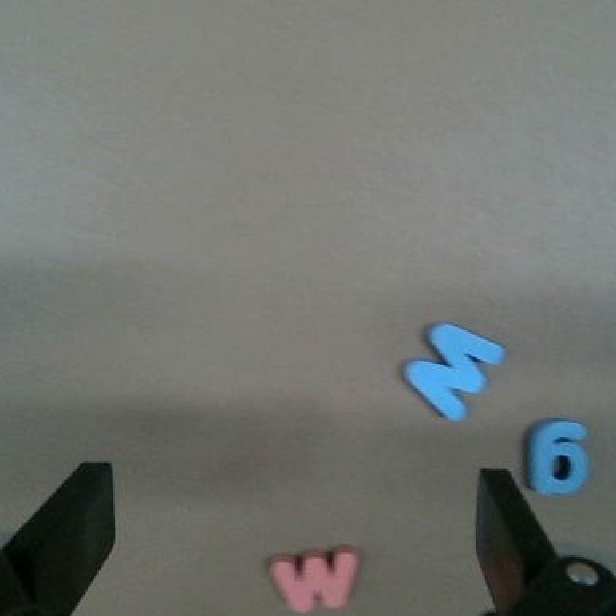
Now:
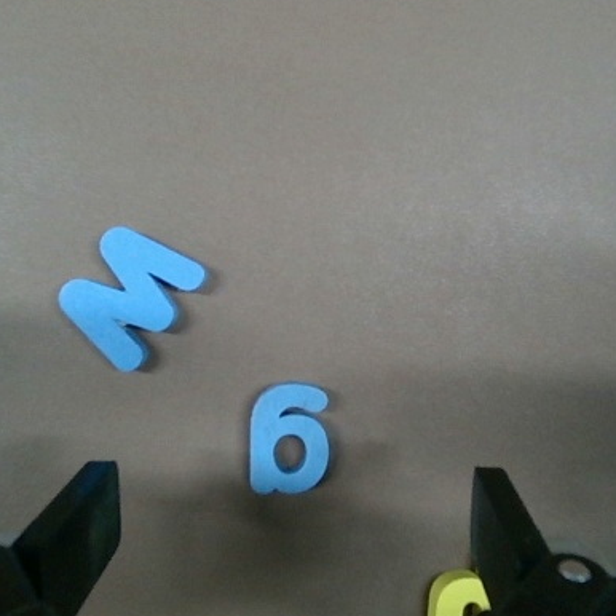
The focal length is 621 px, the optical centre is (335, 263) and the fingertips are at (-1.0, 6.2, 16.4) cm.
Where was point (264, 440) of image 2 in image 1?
[543, 459]
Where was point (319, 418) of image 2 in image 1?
[581, 444]
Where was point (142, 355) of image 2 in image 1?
[463, 408]
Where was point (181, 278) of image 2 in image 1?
[487, 356]
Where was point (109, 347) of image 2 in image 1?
[441, 404]
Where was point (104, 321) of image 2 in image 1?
[439, 388]
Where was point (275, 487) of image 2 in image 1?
[554, 490]
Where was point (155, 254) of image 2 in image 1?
[469, 340]
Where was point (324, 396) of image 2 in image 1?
[584, 429]
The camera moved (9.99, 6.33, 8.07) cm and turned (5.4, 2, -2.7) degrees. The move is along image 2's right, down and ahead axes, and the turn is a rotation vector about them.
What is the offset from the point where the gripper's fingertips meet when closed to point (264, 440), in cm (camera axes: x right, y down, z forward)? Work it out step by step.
In image 1: (543, 459)
Lens distortion: small
Corrected for the turn = (543, 459) rotated by (-5.4, -2, 2.7) degrees = (515, 532)
Parallax in x = 515 − 264 = 251 px
Pixels from centre = 515 − 335 = 180 px
Depth = (focal length × move right − pixels from centre × move ahead) / parallax = (621 × 9.99 − 180 × 8.07) / 251 = (6203.79 − 1452.6) / 251 = 4751.19 / 251 = 18.9 cm
Right of the camera = (x − centre x) × depth / focal length = (264 − 335) × 18.9 / 621 = -2.2 cm
Down from the camera = (y − centre y) × depth / focal length = (440 − 263) × 18.9 / 621 = 5.4 cm
From the fingertips = (right, down, depth) − fingertips = (-2.2, 5.4, 18.9) − (-1.0, 6.2, 16.4) = (-1.2, -0.8, 2.5) cm
Between the fingers? no
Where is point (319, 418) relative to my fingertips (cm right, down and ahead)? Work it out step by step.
In image 1: (581, 444)
Lens distortion: small
Corrected for the turn = (581, 444) rotated by (-5.4, -2, 2.7) degrees = (554, 518)
Parallax in x = 554 − 319 = 235 px
Pixels from centre = 554 − 335 = 219 px
Depth = (focal length × move right − pixels from centre × move ahead) / parallax = (621 × 9.99 − 219 × 8.07) / 235 = (6203.79 − 1767.33) / 235 = 4436.46 / 235 = 18.9 cm
Right of the camera = (x − centre x) × depth / focal length = (319 − 335) × 18.9 / 621 = -0.5 cm
Down from the camera = (y − centre y) × depth / focal length = (418 − 263) × 18.9 / 621 = 4.7 cm
From the fingertips = (right, down, depth) − fingertips = (-0.5, 4.7, 18.9) − (-1.0, 6.2, 16.4) = (0.5, -1.5, 2.5) cm
Between the fingers? no
